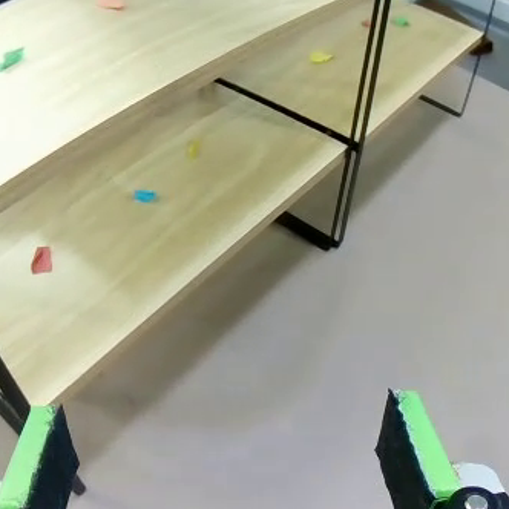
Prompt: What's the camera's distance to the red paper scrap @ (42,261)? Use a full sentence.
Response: The distance between the lens and the red paper scrap @ (42,261) is 0.446 meters.

